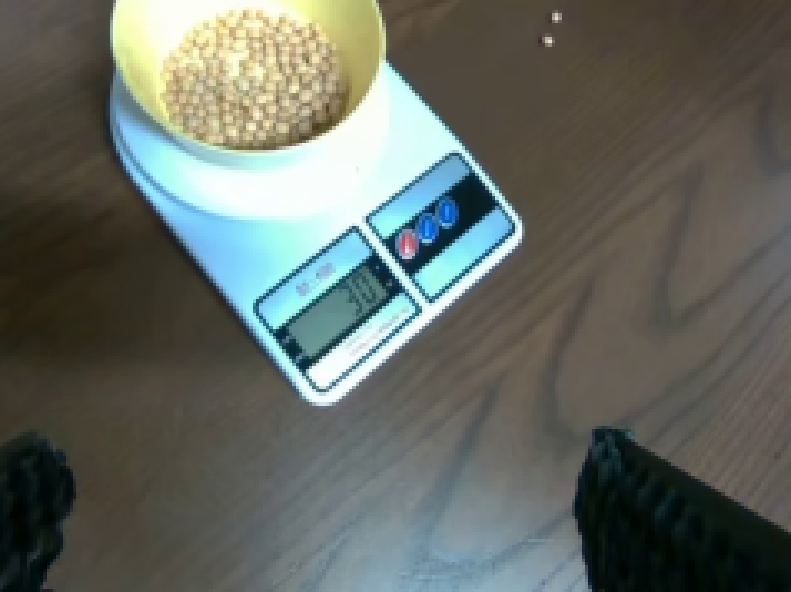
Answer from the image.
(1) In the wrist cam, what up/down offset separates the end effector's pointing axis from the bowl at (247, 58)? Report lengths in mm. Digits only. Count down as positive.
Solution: -33
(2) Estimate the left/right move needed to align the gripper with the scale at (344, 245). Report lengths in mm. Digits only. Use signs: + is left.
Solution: -7
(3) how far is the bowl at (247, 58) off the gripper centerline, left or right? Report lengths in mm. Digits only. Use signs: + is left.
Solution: +41
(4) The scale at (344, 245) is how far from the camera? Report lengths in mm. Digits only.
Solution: 302
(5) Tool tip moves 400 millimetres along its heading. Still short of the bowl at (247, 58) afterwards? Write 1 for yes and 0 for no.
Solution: 0
